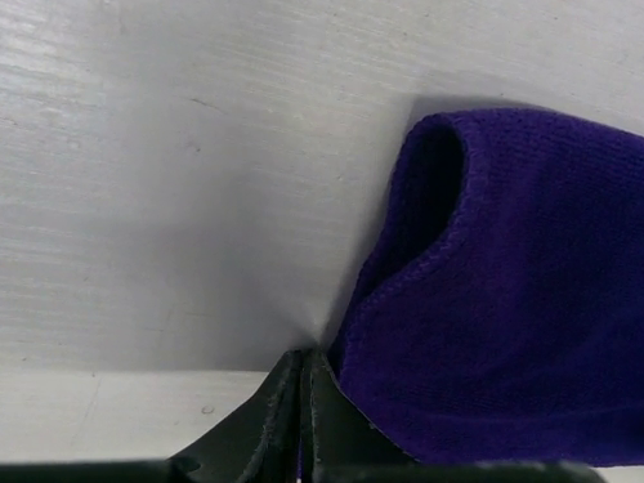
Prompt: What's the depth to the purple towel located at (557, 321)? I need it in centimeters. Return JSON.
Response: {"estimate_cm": 15.3}

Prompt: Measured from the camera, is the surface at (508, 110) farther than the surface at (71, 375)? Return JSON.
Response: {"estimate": false}

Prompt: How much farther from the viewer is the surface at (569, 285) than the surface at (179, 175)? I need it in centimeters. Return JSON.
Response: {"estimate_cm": 3.8}

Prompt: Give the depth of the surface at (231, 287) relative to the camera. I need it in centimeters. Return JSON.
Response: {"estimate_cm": 12.7}

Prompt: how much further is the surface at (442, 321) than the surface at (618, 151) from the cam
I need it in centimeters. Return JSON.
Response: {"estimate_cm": 2.2}

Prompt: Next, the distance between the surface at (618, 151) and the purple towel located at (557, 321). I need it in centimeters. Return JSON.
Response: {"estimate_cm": 5.9}

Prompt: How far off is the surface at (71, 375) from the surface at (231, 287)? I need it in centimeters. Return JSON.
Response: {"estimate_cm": 5.0}

